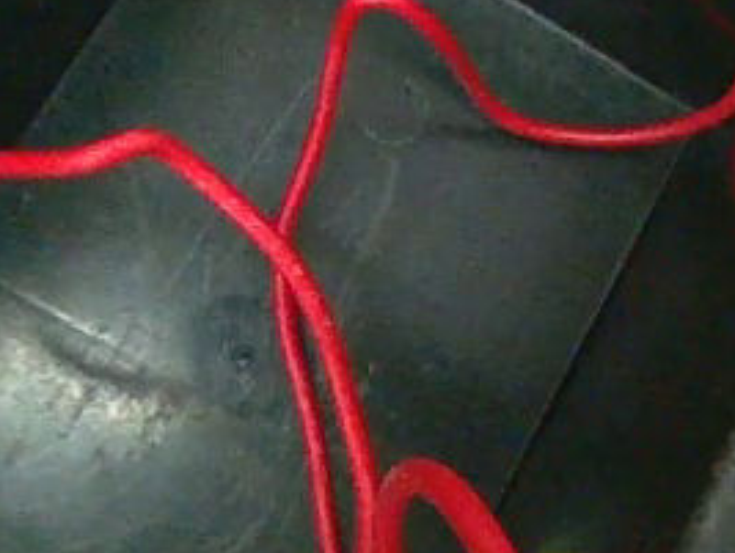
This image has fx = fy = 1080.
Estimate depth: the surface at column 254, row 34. 18.4 cm
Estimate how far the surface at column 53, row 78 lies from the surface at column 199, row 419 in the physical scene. 5.9 cm
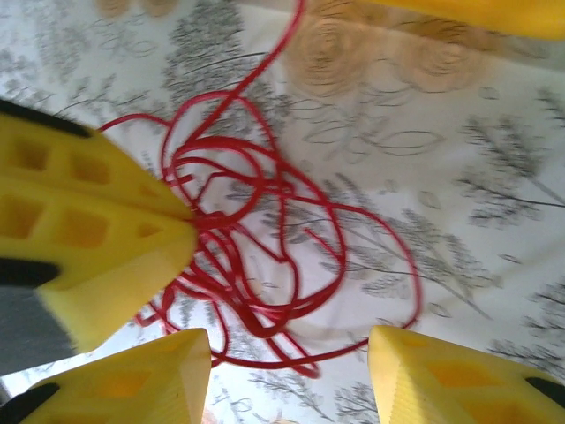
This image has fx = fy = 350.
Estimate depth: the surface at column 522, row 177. 10.2 cm
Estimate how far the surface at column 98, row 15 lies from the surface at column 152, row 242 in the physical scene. 19.1 cm
